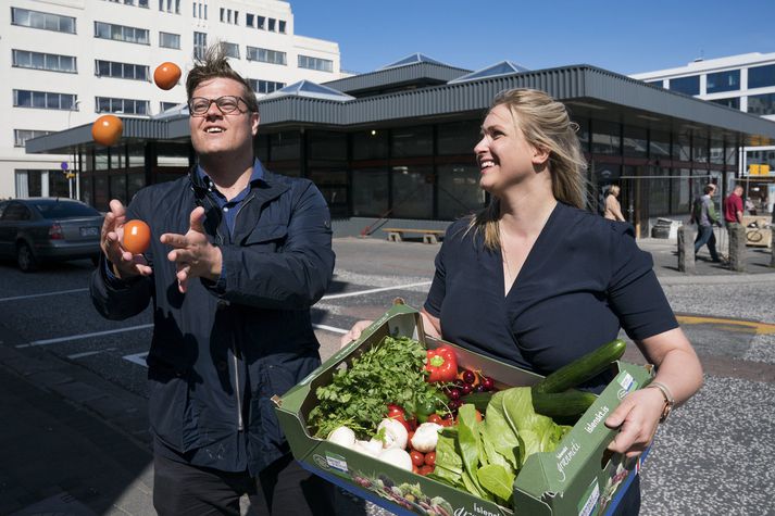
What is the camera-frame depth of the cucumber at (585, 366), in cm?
202.9
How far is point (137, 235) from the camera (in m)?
2.08
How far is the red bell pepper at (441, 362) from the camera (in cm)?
232.6
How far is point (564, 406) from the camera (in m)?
1.94
